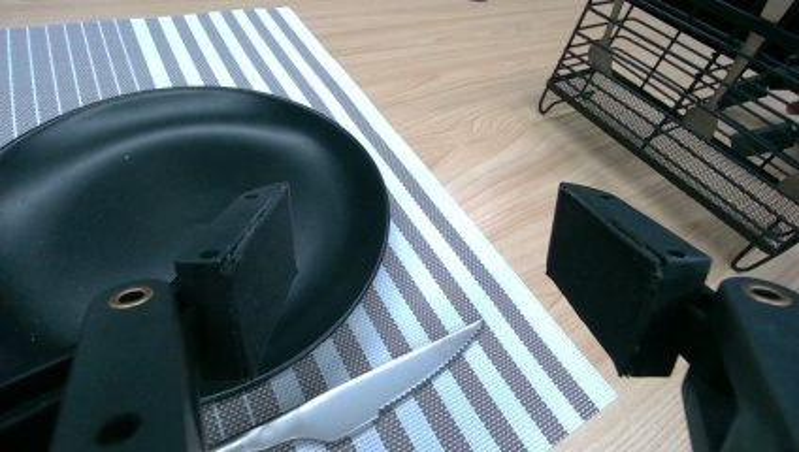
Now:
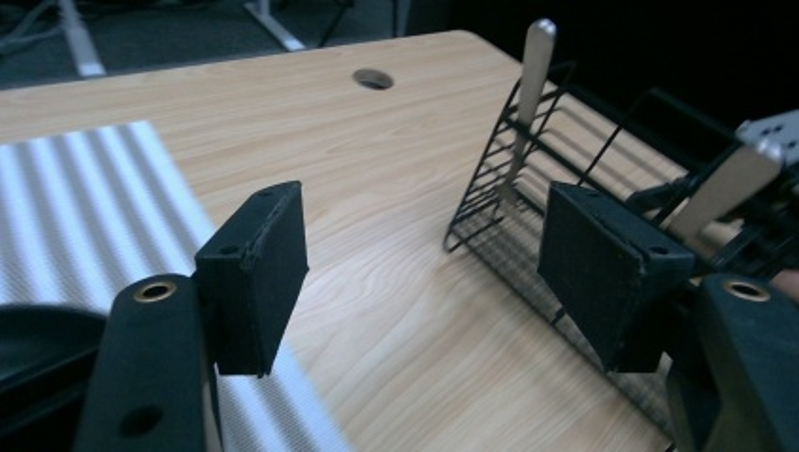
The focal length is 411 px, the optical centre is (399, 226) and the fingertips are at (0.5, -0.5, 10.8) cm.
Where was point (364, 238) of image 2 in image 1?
[470, 96]
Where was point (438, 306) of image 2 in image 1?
[534, 145]
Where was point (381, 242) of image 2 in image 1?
[485, 100]
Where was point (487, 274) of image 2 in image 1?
[580, 128]
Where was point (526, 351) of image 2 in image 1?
[612, 184]
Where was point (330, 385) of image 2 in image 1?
[449, 179]
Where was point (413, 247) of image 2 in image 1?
[511, 107]
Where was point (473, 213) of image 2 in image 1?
[570, 77]
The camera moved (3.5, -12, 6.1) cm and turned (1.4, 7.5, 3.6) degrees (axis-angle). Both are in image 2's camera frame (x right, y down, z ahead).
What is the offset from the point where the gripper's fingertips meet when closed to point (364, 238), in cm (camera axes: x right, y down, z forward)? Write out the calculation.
In image 1: (470, 96)
Lens distortion: small
Corrected for the turn = (470, 96) rotated by (-1.4, -7.5, -3.6) degrees = (407, 106)
Shift in y = 106 - 238 = -132 px
Pixels from centre = 106 - 226 = -120 px
Depth = (focal length × move down - pixels from centre × move ahead) / shift = (411 × (-12) - (-120) × 6.1) / (-132) = (-4932 - (-732)) / (-132) = -4200 / (-132) = 31.8 cm
Right of the camera = (x - centre x) × depth / focal length = (364 - 399) × 31.8 / 411 = -2.7 cm
Down from the camera = (y - centre y) × depth / focal length = (238 - 226) × 31.8 / 411 = 0.9 cm
From the fingertips = (right, down, depth) - fingertips = (-2.7, 0.9, 31.8) - (0.5, -0.5, 10.8) = (-3.2, 1.4, 21.0) cm
Would closing now pinch that exact spot? no
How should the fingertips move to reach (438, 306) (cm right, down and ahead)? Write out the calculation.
In image 1: (534, 145)
Lens distortion: small
Corrected for the turn = (534, 145) rotated by (-1.4, -7.5, -3.6) degrees = (471, 151)
Shift in y = 151 - 306 = -155 px
Pixels from centre = 151 - 226 = -75 px
Depth = (focal length × move down - pixels from centre × move ahead) / shift = (411 × (-12) - (-75) × 6.1) / (-155) = (-4932 - (-457.5)) / (-155) = -4474.5 / (-155) = 28.9 cm
Right of the camera = (x - centre x) × depth / focal length = (438 - 399) × 28.9 / 411 = 2.7 cm
Down from the camera = (y - centre y) × depth / focal length = (306 - 226) × 28.9 / 411 = 5.6 cm
From the fingertips = (right, down, depth) - fingertips = (2.7, 5.6, 28.9) - (0.5, -0.5, 10.8) = (2.2, 6.1, 18.1) cm
Would closing now pinch that exact spot? no
